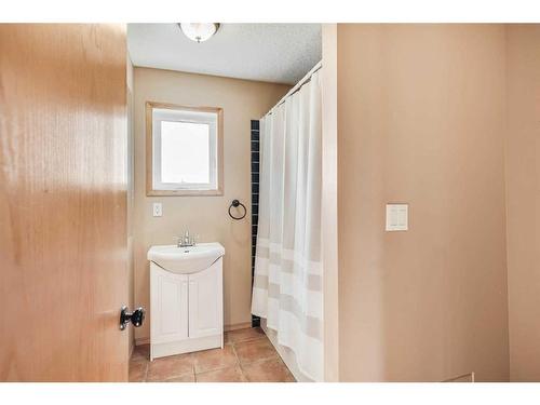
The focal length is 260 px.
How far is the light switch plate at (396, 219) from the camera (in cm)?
107.7
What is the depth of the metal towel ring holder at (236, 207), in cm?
244.1
